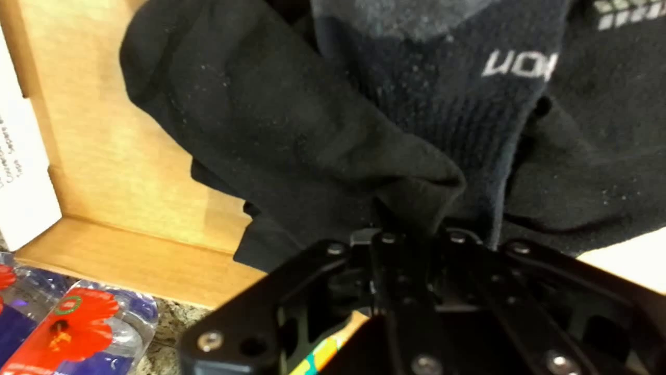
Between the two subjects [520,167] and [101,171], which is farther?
[101,171]

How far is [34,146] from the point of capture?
212 mm

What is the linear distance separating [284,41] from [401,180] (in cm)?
6.6

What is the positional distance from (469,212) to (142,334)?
0.254 meters

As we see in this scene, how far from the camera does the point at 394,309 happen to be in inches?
3.41

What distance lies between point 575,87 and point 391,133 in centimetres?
6.0

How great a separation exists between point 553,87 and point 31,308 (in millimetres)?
329

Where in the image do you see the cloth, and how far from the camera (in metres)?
(281,120), 0.143 metres

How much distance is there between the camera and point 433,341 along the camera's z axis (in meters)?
0.074

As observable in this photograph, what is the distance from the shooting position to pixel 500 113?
4.82 inches

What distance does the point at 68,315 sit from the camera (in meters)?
0.251

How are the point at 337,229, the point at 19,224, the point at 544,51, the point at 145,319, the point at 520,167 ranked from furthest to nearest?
the point at 145,319 > the point at 19,224 > the point at 337,229 > the point at 520,167 > the point at 544,51

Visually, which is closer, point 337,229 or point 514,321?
point 514,321

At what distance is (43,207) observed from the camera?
0.755 ft

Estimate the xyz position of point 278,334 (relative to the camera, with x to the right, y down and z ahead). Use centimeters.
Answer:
(-1.3, 3.4, 8.8)

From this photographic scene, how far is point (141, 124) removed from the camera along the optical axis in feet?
0.658

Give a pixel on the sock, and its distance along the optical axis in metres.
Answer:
(443, 88), 0.123 metres

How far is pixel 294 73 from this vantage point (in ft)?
0.456

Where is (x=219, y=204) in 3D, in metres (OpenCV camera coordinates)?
(-0.068, 0.010, 0.226)
